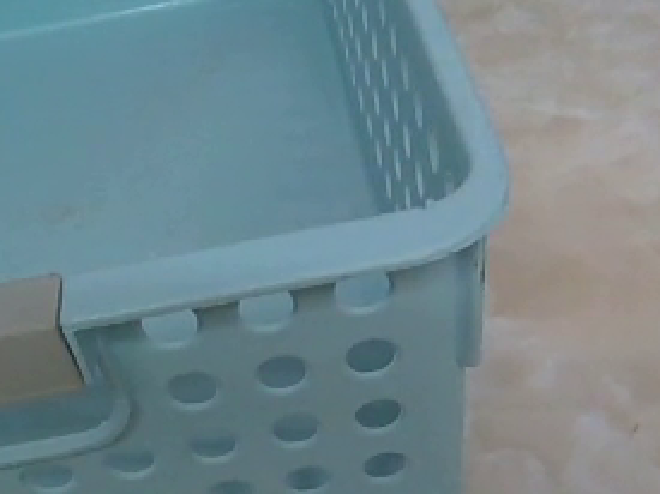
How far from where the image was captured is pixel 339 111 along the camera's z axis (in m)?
0.313

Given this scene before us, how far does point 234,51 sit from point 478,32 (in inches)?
3.49

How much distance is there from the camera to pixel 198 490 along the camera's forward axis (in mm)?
170

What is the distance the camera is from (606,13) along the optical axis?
35.2 centimetres

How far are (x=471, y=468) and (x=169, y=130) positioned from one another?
0.168m

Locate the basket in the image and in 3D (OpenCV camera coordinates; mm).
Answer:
(284, 428), at (-8, 31, 160)

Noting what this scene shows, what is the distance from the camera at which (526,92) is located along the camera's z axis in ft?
1.035

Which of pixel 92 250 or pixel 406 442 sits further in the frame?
pixel 92 250

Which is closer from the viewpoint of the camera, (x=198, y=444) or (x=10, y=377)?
(x=10, y=377)

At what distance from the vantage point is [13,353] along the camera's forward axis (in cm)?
12.3

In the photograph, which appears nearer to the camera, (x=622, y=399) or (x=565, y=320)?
(x=622, y=399)

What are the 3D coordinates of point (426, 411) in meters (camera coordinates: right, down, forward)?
(0.017, 0.029, 0.163)

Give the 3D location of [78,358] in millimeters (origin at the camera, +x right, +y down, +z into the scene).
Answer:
(-34, 15, 127)

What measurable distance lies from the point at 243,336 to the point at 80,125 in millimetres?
206

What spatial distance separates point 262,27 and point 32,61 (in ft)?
0.287

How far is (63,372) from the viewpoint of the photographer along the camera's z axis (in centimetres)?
12.5

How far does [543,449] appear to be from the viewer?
0.200 m

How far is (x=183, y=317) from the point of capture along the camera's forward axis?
0.449 feet
